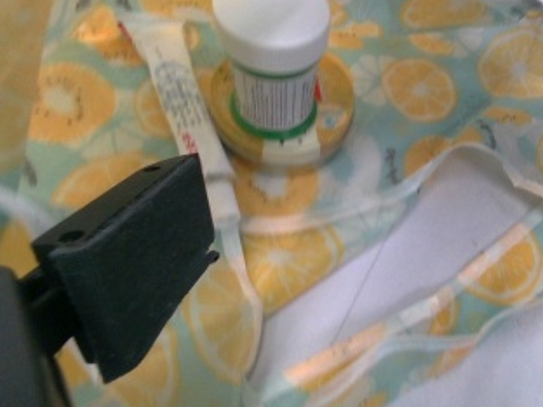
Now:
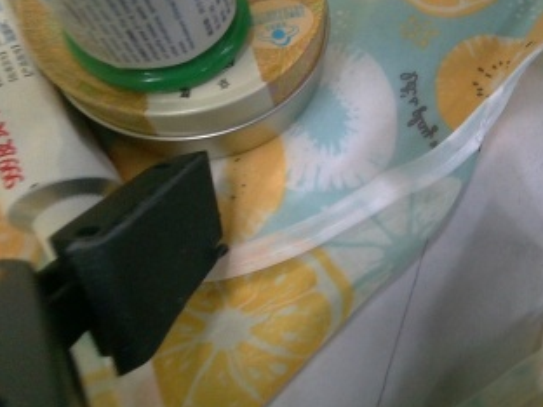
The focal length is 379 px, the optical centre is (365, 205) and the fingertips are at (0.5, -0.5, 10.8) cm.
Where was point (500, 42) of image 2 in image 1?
[444, 140]
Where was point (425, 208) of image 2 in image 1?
[387, 215]
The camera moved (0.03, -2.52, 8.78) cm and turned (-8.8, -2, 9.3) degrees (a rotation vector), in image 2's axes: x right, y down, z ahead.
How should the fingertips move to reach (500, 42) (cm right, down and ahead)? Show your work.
Same point in image 1: (444, 140)
Lens distortion: small
Without the rotation = (444, 140) rotated by (8.8, 2, -9.3) degrees = (444, 64)
Parallax in x = 444 - 500 = -56 px
Pixels from centre = 444 - 365 = 79 px
Depth = (focal length · move right - pixels from centre · move ahead) / parallax = (379 · 0.03 - 79 · 8.78) / (-56) = (11.37 - 693.62) / (-56) = -682.25 / (-56) = 12.2 cm
Right of the camera = (x - centre x) · depth / focal length = (500 - 365) · 12.2 / 379 = 4.3 cm
Down from the camera = (y - centre y) · depth / focal length = (42 - 205) · 12.2 / 379 = -5.2 cm
Offset = (right, down, depth) - fingertips = (4.3, -5.2, 12.2) - (0.5, -0.5, 10.8) = (3.8, -4.7, 1.4) cm
Between the fingers? no
